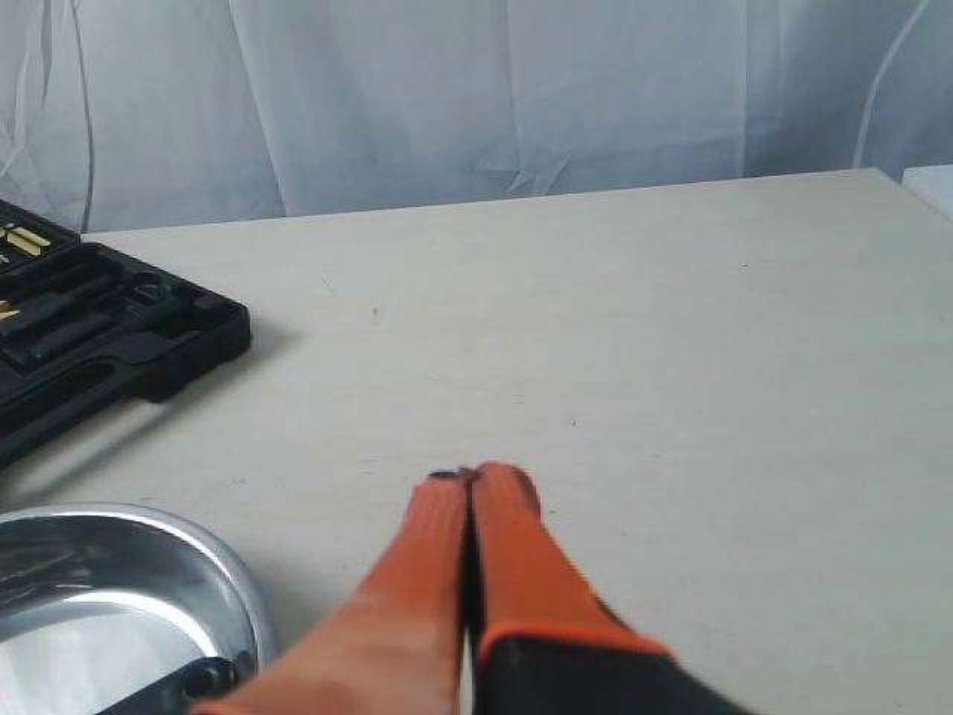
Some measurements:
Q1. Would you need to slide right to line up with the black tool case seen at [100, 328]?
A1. No

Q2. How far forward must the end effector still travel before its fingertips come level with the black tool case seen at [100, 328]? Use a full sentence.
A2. The approach depth from the fingertips to the black tool case seen at [100, 328] is about 35.5 centimetres.

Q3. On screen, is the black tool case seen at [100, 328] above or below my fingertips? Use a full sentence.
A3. In the photo, the black tool case seen at [100, 328] is above the fingertips.

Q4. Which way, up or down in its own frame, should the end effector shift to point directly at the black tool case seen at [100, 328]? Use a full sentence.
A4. To aim directly at the black tool case seen at [100, 328], the end effector must shift, in its own frame, down.

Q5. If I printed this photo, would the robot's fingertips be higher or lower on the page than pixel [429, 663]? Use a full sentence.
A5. In the photo, the robot's fingertips appear higher than pixel [429, 663].

